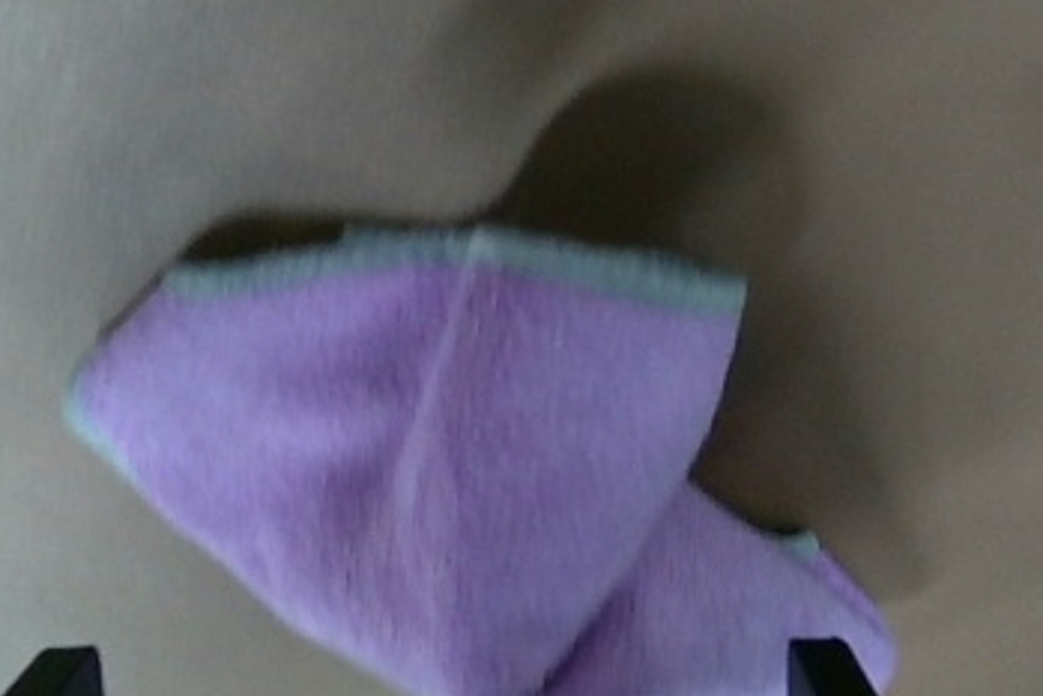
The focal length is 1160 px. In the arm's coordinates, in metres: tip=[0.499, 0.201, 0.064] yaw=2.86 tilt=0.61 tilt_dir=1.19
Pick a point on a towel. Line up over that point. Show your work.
Towel: at (431, 437)
Where the gripper would land: (473, 462)
Offset right in the image ≈ -0.007 m
Offset up in the image ≈ -0.003 m
Image right, in the arm's axes = (cos(yaw), sin(yaw)) = (cos(2.86), sin(2.86)) = (-0.961, 0.278)
Image up, in the arm's axes = (-sin(yaw), cos(yaw)) = (-0.278, -0.961)
Move = offset right × image right + offset up × image up = -0.007 × (-0.961, 0.278) + (-0.003) × (-0.278, -0.961) = (0.008, 0.001) m
Target = tip + move = (0.499, 0.201) + (0.008, 0.001) = (0.507, 0.202) m
Distance to move = √(0.008² + 0.001²) = 0.008 m
Lined up before moving (within 0.02 m)? 0.008 < 0.02, so yes
